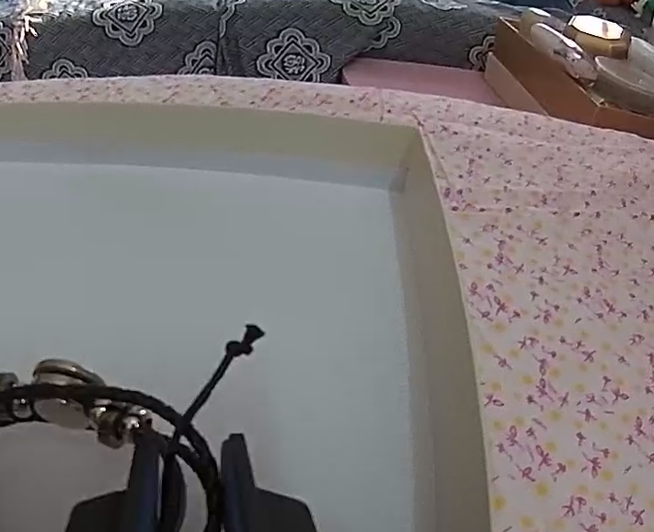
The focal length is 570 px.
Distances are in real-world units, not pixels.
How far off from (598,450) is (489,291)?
7.8 cm

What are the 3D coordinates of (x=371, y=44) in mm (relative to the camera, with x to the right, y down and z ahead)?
(61, -253, 622)

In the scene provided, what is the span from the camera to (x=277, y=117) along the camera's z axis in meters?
0.244

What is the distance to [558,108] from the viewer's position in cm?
48.5

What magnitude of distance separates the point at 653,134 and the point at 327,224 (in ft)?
1.227

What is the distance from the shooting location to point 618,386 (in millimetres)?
194

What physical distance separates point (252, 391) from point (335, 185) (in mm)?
117

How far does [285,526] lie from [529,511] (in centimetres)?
10.3

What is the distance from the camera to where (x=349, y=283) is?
0.212 m

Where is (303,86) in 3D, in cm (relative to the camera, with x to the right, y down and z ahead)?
(-1.1, -10.8, 33.2)

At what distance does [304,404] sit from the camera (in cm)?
17.0

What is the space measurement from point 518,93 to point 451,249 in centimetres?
45.1

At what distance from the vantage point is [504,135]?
1.059ft

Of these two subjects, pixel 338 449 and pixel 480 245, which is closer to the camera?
pixel 338 449

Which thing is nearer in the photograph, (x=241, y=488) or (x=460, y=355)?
(x=241, y=488)

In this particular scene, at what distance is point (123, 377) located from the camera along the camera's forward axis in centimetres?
16.6

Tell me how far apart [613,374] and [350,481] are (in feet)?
0.385

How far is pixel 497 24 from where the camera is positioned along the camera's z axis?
59.9cm

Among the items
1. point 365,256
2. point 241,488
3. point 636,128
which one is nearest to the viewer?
point 241,488

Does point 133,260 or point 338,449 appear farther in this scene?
point 133,260

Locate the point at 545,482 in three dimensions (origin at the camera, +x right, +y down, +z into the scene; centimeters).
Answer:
(7.2, 6.5, 16.0)

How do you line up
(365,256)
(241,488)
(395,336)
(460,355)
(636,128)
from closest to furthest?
(241,488) < (460,355) < (395,336) < (365,256) < (636,128)

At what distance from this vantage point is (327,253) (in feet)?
0.732
